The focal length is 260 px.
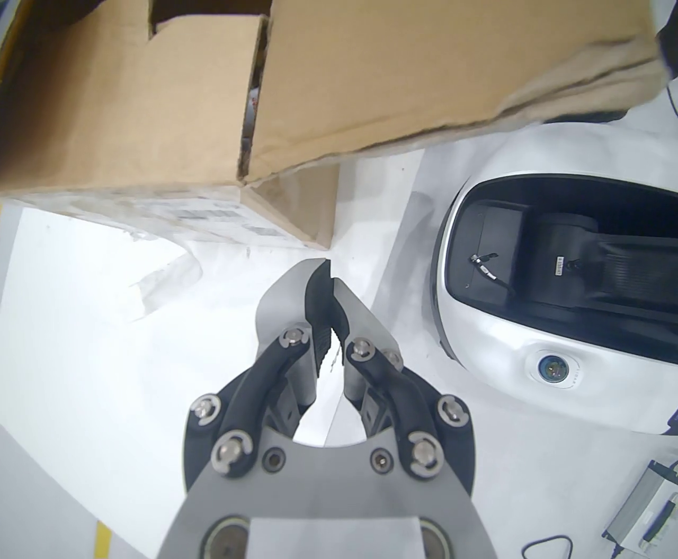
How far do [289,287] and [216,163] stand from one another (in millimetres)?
63

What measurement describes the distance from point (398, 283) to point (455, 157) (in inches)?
17.46

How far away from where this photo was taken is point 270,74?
102 mm

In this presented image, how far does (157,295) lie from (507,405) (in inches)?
37.16

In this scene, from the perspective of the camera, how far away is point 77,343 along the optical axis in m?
0.336

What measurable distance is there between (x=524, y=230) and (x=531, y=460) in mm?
702

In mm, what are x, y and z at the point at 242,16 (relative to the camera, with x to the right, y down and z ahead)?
(-41, -127, 111)

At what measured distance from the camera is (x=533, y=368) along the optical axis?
17.13 inches

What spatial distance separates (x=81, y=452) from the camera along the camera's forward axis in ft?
1.066

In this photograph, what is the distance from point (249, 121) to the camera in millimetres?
109

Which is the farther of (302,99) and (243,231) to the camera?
(243,231)

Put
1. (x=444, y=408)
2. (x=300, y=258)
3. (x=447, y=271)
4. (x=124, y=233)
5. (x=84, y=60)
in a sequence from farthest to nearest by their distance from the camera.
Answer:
1. (x=447, y=271)
2. (x=124, y=233)
3. (x=300, y=258)
4. (x=84, y=60)
5. (x=444, y=408)

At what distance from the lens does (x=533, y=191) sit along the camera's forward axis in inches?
19.84

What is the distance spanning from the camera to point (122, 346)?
319 mm

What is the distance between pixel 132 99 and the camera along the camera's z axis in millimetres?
116

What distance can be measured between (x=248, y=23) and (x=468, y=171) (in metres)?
0.855

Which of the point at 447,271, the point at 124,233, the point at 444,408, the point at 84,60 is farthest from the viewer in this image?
the point at 447,271

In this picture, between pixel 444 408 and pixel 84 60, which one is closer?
pixel 444 408

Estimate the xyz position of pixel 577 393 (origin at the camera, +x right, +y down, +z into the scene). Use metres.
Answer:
(0.441, 0.198, 0.417)

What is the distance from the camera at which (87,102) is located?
0.122 meters

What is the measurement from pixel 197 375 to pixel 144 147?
10.16 inches

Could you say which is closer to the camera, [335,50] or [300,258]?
[335,50]

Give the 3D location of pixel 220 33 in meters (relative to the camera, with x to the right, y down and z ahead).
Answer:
(-0.052, -0.119, 0.112)
